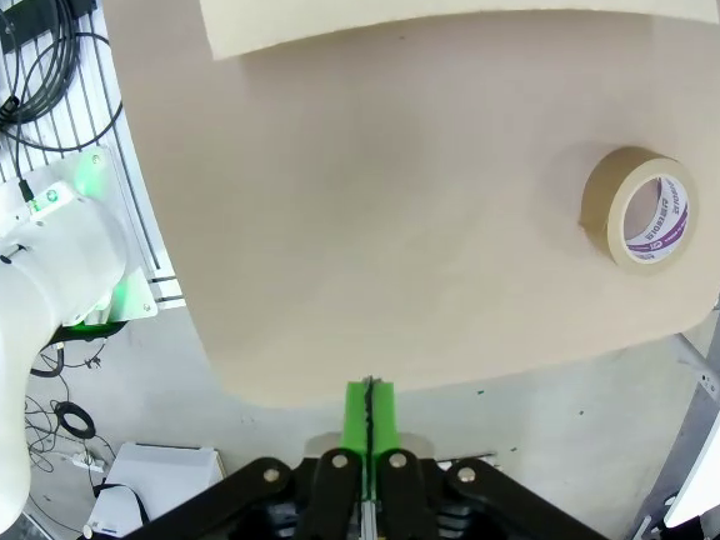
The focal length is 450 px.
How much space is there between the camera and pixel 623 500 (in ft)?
6.752

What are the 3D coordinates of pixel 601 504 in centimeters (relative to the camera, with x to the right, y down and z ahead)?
(140.4, 132.5, 204.8)

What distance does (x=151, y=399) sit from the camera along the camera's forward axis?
1.634m

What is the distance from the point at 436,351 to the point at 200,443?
1.632m

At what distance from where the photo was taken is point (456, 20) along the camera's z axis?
0.305 meters

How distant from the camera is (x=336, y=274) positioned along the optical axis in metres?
0.394

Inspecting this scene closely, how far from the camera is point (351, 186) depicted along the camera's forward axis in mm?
360

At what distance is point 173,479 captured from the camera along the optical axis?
1.586 metres

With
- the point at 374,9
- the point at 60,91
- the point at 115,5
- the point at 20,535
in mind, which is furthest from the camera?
the point at 20,535

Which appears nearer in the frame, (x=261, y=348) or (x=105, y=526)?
(x=261, y=348)

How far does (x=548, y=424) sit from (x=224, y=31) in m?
1.904

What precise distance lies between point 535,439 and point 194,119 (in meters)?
1.880

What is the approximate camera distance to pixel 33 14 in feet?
1.227

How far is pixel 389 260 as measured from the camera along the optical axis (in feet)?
1.279

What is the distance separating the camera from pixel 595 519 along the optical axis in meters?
2.121

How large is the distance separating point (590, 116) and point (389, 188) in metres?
0.190

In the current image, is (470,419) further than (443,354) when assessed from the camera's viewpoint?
Yes

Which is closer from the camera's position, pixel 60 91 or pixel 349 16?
pixel 349 16

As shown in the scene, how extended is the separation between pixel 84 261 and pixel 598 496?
2.591m

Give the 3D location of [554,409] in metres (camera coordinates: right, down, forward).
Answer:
(0.812, 0.571, 1.674)

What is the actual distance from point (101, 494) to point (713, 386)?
6.831 feet

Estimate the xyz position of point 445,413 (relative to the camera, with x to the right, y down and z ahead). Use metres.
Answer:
(0.336, 0.554, 1.655)

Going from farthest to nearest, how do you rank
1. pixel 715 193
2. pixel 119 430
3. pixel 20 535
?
pixel 20 535 → pixel 119 430 → pixel 715 193
